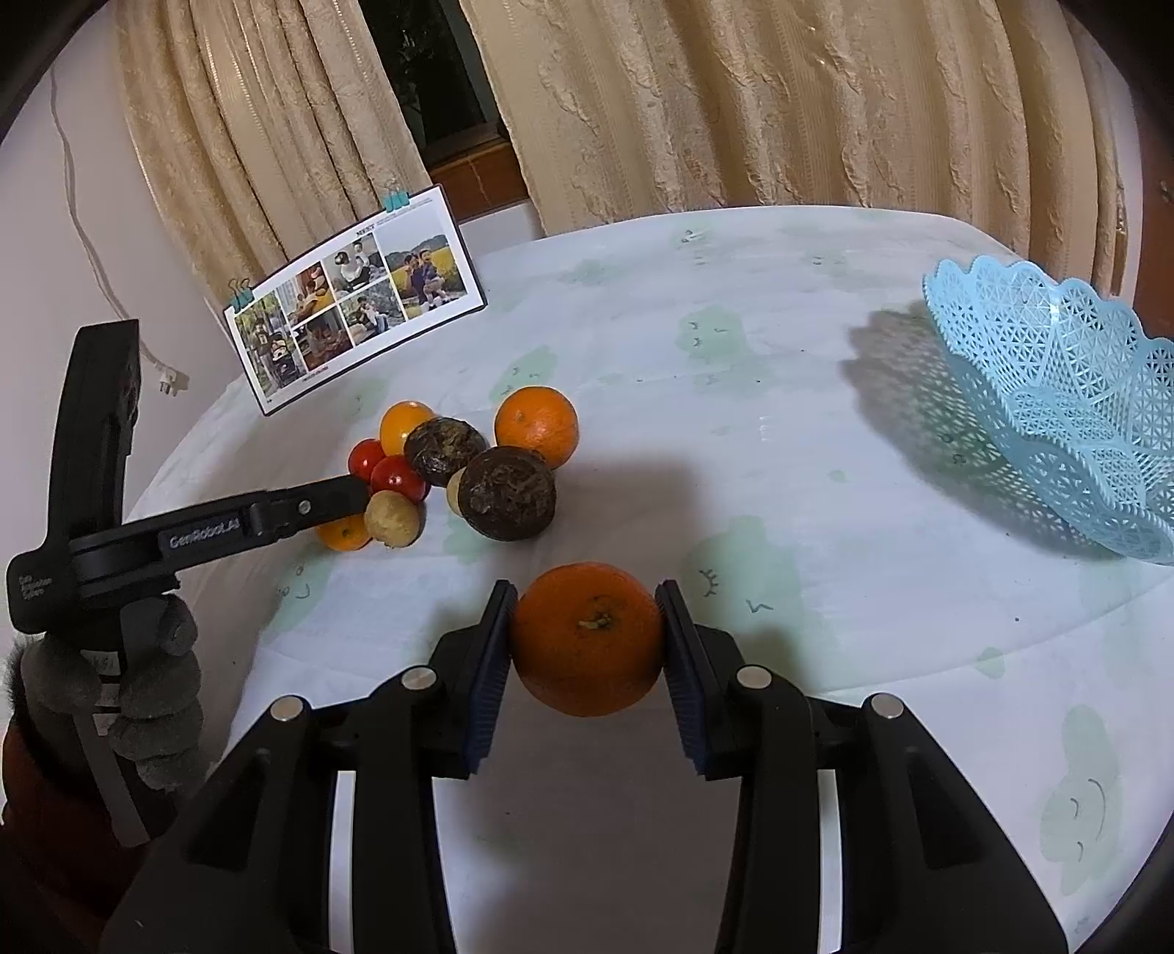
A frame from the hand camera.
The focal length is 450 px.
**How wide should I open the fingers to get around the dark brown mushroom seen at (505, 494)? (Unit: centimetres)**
3.9

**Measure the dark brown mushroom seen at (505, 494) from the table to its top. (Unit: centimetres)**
3.0

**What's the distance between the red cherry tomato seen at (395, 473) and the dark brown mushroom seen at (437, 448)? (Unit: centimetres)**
2.9

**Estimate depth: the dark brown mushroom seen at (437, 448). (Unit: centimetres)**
20.7

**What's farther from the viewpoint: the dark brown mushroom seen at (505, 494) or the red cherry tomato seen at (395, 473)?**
red cherry tomato

